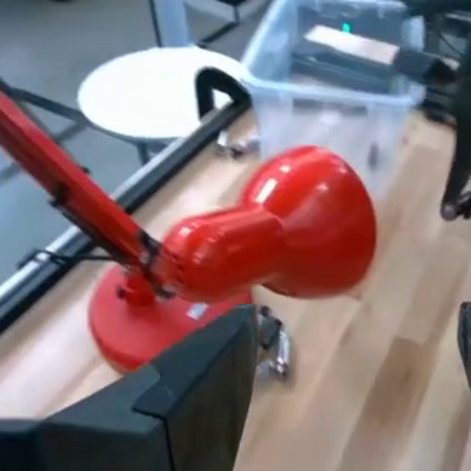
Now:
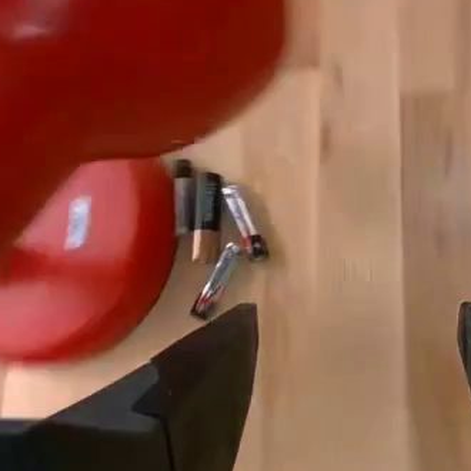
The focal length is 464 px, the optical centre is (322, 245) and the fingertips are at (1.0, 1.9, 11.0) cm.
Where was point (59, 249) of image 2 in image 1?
[181, 315]
